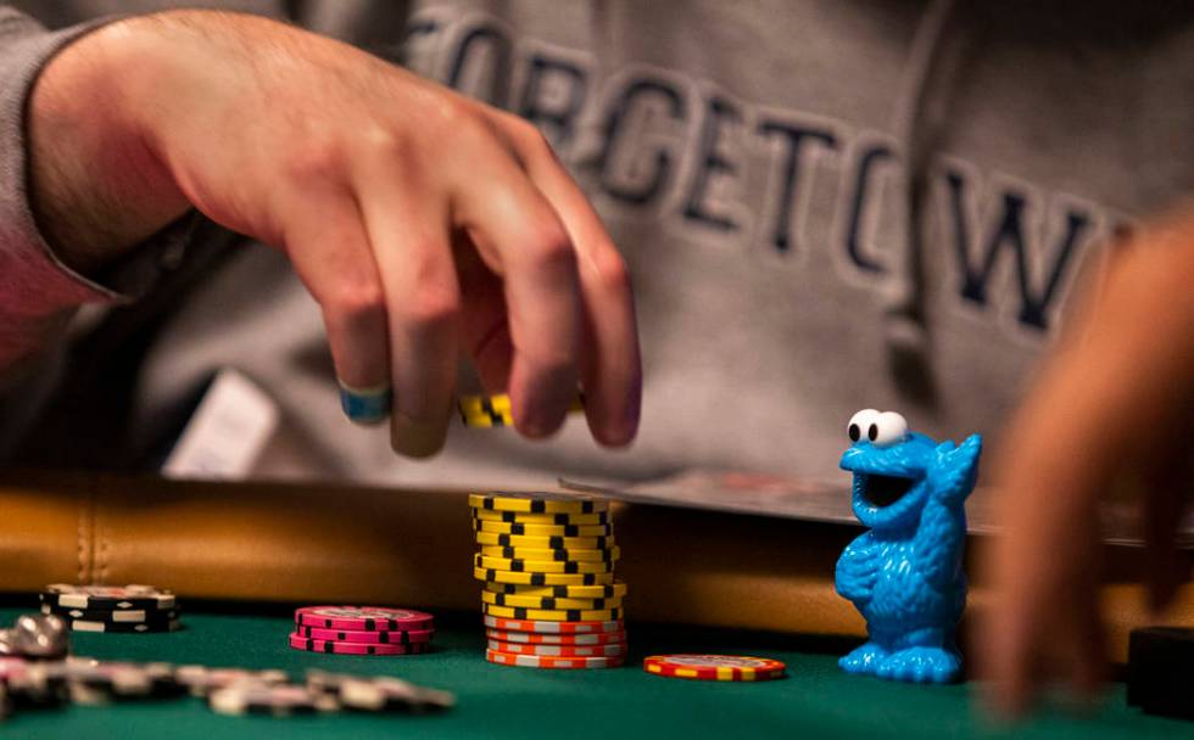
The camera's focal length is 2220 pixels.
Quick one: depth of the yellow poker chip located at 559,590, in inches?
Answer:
24.6
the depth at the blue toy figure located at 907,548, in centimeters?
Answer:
62.0
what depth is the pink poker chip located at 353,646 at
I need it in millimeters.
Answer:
619
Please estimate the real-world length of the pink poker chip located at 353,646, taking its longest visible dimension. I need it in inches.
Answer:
1.5
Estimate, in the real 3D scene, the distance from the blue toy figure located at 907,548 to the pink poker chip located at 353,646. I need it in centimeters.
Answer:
15.7
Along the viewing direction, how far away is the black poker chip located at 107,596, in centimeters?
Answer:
64.8
